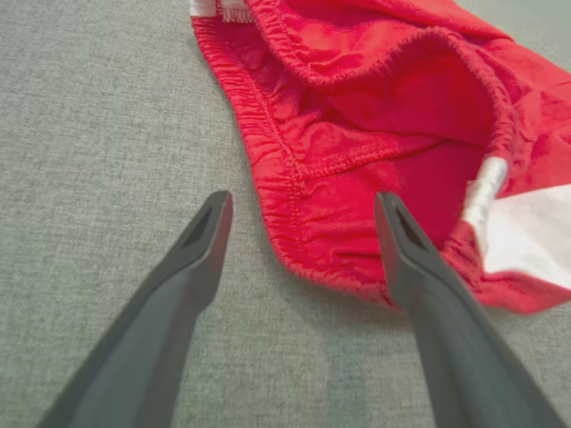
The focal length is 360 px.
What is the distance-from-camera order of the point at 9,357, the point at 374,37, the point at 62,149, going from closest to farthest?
1. the point at 9,357
2. the point at 62,149
3. the point at 374,37

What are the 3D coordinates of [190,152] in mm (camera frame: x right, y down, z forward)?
(-35, -23, 134)

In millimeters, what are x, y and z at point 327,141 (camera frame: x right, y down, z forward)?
(18, -30, 146)

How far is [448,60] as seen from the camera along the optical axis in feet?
0.42

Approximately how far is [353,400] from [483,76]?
115mm

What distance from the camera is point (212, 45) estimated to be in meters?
0.16

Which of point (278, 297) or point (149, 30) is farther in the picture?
point (149, 30)

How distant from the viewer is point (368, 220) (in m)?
0.13

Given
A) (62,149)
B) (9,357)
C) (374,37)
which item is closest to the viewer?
(9,357)

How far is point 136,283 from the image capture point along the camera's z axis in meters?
0.11

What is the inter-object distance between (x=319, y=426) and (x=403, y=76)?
0.12 meters

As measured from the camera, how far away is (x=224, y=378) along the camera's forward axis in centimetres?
10.4

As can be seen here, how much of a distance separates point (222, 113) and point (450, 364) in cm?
12.0

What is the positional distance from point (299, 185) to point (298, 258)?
2.9 cm

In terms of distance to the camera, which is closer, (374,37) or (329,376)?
(329,376)

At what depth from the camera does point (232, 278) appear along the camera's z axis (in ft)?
0.38

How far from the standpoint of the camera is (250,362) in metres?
0.11

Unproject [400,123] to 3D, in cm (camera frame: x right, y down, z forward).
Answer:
(4.9, -3.8, 14.8)

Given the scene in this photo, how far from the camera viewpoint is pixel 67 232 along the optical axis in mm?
111

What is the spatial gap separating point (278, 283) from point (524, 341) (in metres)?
0.09

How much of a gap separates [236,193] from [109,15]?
0.12m

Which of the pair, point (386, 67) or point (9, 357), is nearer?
point (9, 357)

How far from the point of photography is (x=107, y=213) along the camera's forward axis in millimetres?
116
